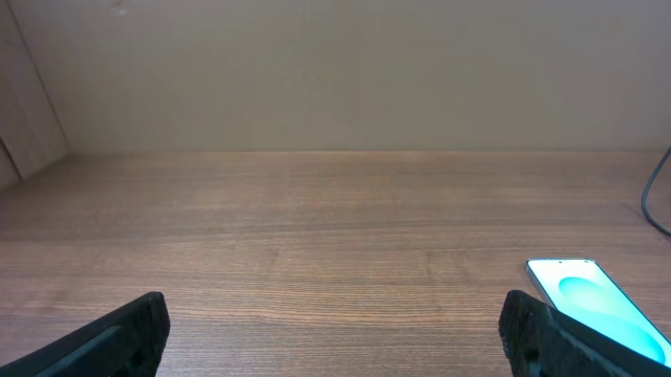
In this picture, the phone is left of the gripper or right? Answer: right
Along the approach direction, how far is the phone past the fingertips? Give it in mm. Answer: 173
